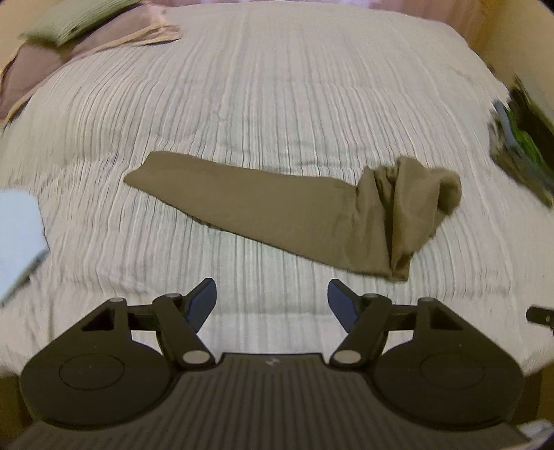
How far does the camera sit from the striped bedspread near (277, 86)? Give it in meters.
It's 0.573 m away.
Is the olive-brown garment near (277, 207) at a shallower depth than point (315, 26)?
Yes
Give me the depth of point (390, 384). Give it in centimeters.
4.6 cm, roughly.
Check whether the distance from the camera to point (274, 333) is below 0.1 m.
No
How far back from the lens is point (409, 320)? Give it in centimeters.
That's 8.2 cm.
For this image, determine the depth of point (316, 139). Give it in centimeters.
Depth: 49.9 cm.
